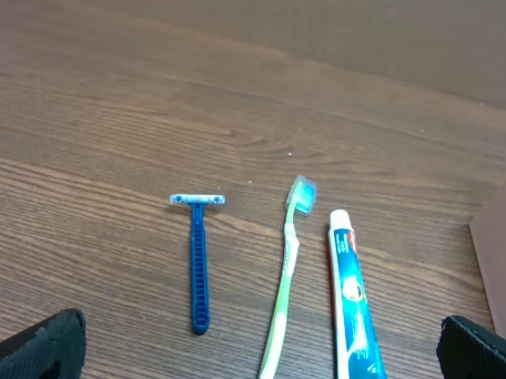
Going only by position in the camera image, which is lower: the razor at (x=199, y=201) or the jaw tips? The jaw tips.
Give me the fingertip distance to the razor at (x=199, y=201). Approximately 207 millimeters.
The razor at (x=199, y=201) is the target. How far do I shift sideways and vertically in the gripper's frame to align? 53 millimeters to the left, 57 millimeters down.
